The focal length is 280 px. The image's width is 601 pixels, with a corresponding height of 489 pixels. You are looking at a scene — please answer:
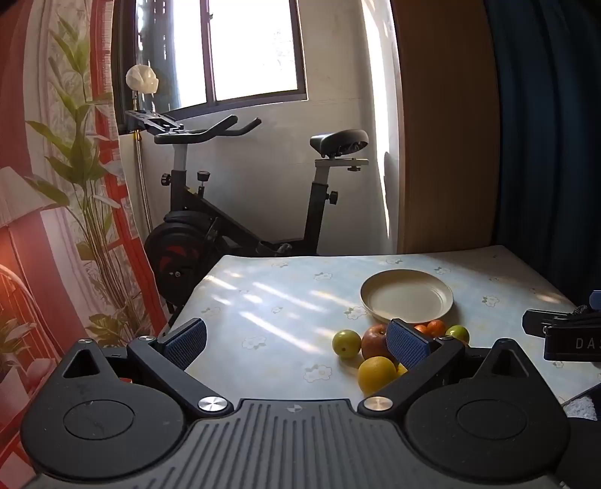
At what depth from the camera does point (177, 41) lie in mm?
1186

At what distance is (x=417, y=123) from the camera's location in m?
0.63

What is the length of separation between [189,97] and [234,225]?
88.6 centimetres

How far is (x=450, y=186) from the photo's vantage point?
69.2cm

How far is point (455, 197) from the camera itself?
0.70 meters

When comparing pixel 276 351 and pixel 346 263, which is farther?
pixel 346 263

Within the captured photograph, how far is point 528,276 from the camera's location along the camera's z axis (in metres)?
0.54

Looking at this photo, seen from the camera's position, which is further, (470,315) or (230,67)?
(230,67)

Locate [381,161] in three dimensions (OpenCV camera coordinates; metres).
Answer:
(0.323, -0.366, 1.016)

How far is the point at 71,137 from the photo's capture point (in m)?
0.52

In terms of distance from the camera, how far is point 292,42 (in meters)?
1.16

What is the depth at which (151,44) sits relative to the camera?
1.19 meters

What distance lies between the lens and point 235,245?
47.71 inches

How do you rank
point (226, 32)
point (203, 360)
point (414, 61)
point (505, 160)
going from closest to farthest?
point (203, 360)
point (414, 61)
point (505, 160)
point (226, 32)

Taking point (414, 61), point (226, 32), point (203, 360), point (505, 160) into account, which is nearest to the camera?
point (203, 360)

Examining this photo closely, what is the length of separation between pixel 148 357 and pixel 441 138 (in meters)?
0.79

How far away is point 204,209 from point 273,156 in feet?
1.41

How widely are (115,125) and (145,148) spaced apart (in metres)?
0.69

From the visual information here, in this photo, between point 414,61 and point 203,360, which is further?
point 414,61

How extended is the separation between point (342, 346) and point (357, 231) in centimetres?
110.5

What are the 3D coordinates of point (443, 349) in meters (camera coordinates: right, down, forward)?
(0.049, 0.032, 0.084)

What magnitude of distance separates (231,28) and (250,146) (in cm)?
74.9

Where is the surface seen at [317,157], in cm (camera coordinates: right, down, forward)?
(8.8, -47.2, 128.9)
